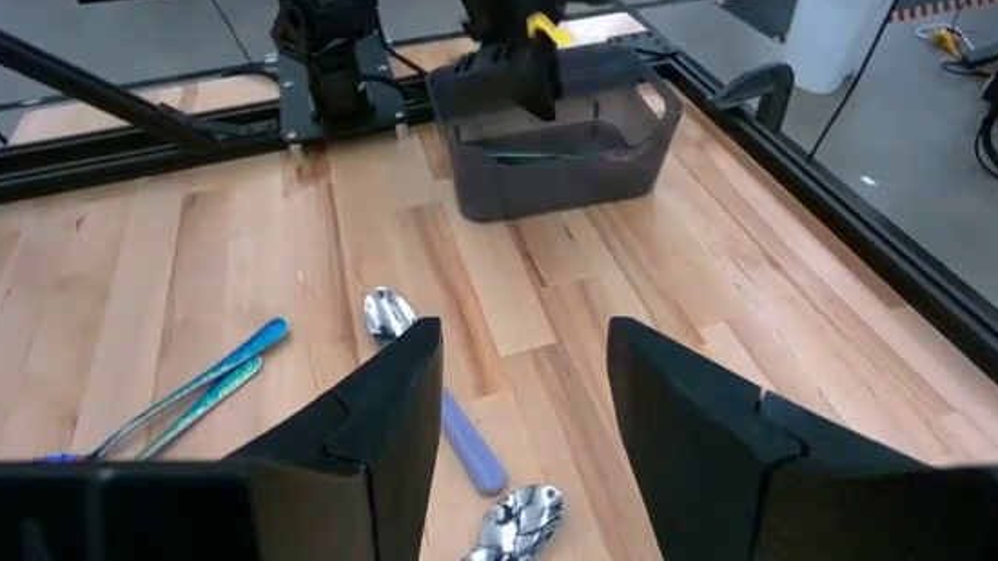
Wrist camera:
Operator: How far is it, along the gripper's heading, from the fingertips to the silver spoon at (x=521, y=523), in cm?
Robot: approx. 14 cm
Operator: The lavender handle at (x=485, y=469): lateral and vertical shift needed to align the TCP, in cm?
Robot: left 1 cm, down 19 cm
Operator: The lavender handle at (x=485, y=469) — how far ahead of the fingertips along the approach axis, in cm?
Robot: approx. 18 cm
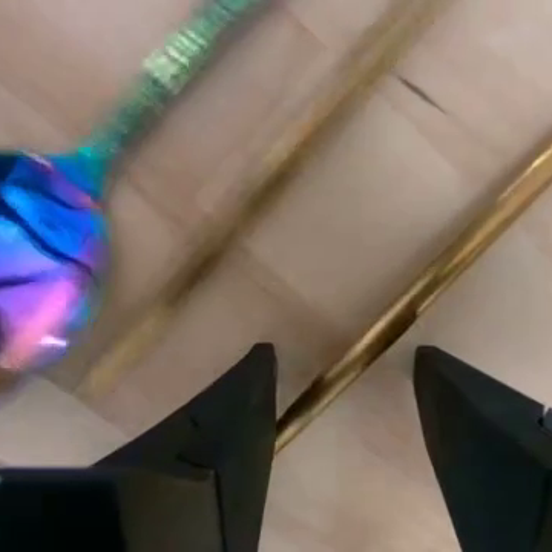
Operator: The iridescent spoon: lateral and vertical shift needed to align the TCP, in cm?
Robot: left 7 cm, up 3 cm
